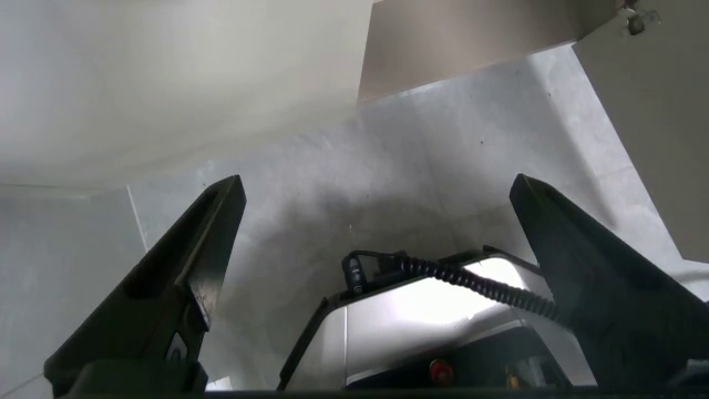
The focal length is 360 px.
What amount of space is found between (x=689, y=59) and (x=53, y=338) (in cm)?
84.3

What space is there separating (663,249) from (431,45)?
63.1cm

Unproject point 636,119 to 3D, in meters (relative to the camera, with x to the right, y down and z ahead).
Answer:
(0.428, -0.130, 0.540)

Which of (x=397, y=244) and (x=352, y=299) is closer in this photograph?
(x=352, y=299)

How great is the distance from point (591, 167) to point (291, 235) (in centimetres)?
59.3

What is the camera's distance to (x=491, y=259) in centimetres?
45.2

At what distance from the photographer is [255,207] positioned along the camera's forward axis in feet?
2.162

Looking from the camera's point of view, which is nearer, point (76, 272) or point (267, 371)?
point (76, 272)

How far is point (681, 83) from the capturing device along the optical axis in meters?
0.456

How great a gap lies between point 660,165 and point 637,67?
6.11 inches

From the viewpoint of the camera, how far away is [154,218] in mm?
641

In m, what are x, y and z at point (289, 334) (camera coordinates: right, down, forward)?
(-0.122, 0.246, 0.686)

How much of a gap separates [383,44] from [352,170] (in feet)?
0.727

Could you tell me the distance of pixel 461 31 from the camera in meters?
0.555

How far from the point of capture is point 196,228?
11.1cm

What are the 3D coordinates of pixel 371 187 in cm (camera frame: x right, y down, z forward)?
(3.3, -3.1, 67.3)

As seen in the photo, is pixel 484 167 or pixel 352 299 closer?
pixel 352 299

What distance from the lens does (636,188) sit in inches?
27.93

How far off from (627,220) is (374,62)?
59.6 centimetres

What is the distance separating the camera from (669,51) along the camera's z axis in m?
0.452

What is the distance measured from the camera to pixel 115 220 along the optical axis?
579 millimetres
